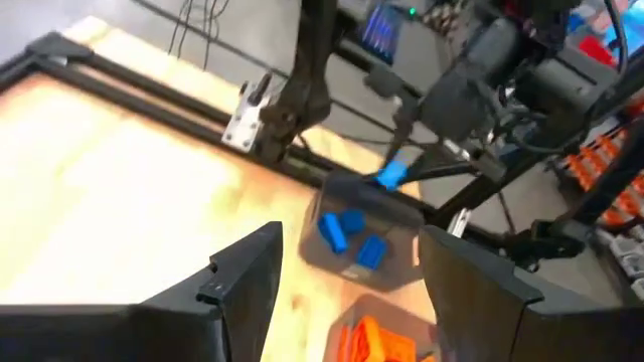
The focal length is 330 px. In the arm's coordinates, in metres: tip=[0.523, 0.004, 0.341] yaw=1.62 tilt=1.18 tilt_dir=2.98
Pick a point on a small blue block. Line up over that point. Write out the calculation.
Small blue block: pixel (329, 227)
Spot straight below the gripper: below the picture
Offset right in the picture ≈ 0.141 m
Offset up in the picture ≈ 0.251 m
Picture right, in the arm's axes = (cos(yaw), sin(yaw)) = (cos(1.62), sin(1.62)) = (-0.049, 0.999)
Picture up, in the arm's axes = (-sin(yaw), cos(yaw)) = (-0.999, -0.049)
Move = offset right * picture right + offset up * picture up = 0.141 * (-0.049, 0.999) + 0.251 * (-0.999, -0.049) = (-0.258, 0.129) m
Goal = tip + move = (0.523, 0.004) + (-0.258, 0.129) = (0.265, 0.133) m
Length of the move = sqrt((-0.258)^2 + 0.129^2) = 0.288 m
Lined up already (within 0.02 m)? 0.288 >= 0.02, so no
